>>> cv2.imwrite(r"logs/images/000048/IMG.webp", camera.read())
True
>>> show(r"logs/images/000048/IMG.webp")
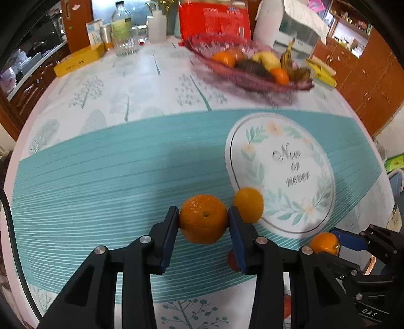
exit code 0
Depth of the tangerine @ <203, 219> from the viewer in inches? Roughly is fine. 4 in
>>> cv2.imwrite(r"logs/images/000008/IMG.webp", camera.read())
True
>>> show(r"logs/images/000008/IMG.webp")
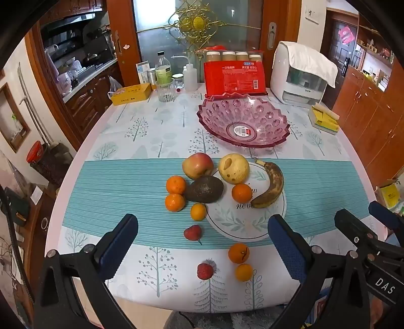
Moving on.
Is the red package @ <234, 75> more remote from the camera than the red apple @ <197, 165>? Yep
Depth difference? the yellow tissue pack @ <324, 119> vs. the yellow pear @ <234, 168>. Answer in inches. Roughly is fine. 6 in
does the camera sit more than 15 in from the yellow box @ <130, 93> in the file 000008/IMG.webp Yep
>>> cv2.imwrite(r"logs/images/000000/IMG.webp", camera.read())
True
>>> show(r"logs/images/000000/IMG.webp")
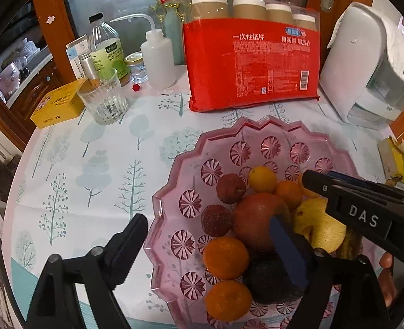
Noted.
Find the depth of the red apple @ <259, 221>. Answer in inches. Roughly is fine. 6 in
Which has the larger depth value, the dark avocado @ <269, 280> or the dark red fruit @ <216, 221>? The dark red fruit
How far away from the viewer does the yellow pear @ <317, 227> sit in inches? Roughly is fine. 5 in
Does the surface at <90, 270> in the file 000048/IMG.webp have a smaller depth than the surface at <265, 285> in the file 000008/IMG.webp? Yep
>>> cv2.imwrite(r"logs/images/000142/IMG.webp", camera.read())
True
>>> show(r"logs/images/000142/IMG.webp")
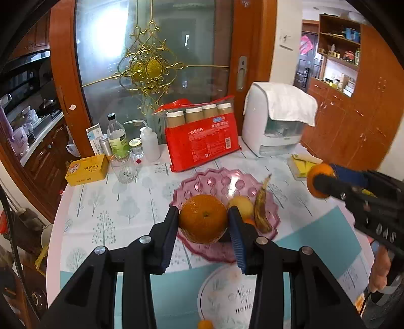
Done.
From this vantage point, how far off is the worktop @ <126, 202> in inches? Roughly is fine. 17 in
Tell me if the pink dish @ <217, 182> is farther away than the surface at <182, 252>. Yep
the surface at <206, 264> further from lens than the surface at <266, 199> Nope
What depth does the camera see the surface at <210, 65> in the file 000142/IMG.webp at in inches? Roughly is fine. 20 in
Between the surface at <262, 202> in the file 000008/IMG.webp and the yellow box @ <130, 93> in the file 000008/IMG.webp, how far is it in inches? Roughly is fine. 27 in
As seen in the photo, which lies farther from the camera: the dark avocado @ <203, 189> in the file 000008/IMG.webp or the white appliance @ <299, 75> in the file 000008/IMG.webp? The white appliance
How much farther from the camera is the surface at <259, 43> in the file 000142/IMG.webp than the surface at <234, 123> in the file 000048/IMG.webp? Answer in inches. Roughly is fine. 8 in
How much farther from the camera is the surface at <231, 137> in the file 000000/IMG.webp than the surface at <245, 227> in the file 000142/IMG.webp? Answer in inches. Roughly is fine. 4 in
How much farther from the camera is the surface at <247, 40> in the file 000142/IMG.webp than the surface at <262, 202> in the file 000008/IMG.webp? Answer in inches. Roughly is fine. 5 in
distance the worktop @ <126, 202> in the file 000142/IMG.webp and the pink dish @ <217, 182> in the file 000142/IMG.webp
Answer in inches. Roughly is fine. 11 in
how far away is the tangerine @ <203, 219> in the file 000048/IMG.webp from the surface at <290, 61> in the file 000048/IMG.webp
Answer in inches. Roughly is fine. 15 in
